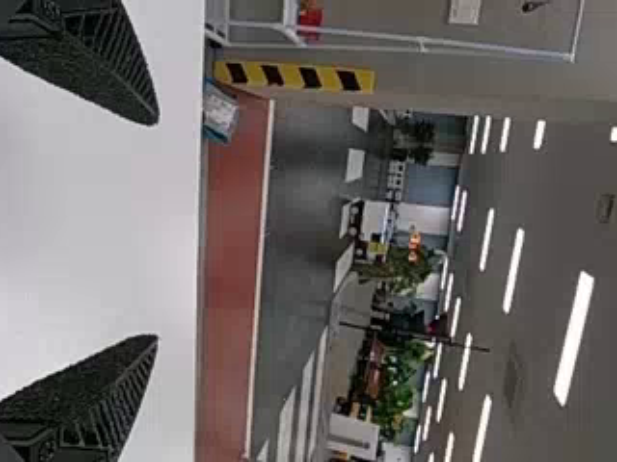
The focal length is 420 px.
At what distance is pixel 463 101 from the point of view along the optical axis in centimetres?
202.2

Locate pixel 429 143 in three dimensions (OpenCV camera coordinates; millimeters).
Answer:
(3217, -2341, 11005)

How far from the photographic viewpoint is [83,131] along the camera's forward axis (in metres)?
0.316

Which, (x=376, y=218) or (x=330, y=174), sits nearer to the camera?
(x=330, y=174)

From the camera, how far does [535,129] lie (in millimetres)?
6099

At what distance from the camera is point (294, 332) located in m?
4.504

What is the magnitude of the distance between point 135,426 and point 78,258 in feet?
0.683

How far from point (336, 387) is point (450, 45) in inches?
286.82

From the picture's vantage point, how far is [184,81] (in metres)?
0.433

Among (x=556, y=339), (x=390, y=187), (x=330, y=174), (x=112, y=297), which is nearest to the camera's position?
(x=112, y=297)

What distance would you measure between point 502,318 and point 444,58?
571.2 centimetres

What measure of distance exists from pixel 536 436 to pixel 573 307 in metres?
1.535

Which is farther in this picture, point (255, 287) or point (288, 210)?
point (288, 210)

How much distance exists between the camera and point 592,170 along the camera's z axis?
387.7cm

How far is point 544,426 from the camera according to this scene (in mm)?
4205

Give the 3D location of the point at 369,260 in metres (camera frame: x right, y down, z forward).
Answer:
(1.303, 0.638, 8.903)

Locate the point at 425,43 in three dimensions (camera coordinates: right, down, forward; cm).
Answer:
(48.7, -78.4, 171.2)

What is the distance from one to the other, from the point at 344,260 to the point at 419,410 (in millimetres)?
5919

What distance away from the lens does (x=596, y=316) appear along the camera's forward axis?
3.413 m

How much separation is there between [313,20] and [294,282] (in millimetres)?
2822

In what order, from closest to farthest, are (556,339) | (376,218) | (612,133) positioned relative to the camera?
(612,133) < (556,339) < (376,218)

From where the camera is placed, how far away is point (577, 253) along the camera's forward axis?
3.995 m

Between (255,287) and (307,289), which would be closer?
(255,287)
